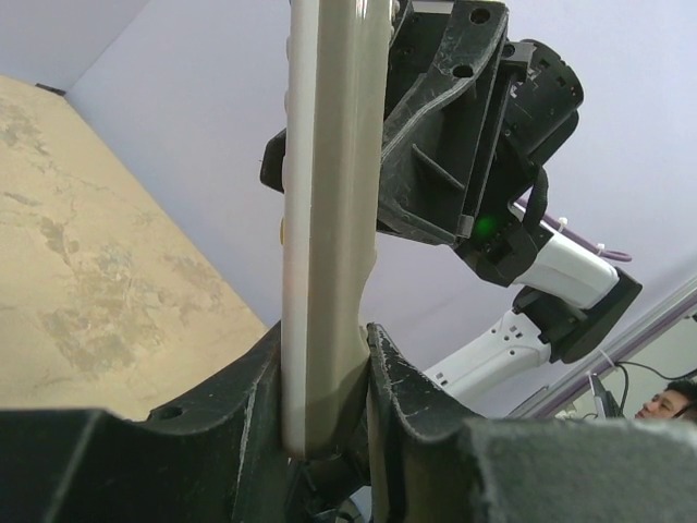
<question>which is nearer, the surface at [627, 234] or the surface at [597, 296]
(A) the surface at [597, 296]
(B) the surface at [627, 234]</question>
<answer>A</answer>
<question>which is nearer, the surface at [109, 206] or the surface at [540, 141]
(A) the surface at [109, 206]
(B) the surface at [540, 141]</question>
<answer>B</answer>
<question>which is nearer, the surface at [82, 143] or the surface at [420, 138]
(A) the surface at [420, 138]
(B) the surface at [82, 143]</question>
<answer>A</answer>
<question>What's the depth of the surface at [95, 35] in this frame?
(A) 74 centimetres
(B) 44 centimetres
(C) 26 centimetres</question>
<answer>A</answer>
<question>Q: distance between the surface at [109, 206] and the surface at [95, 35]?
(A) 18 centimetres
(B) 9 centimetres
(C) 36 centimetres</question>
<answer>C</answer>
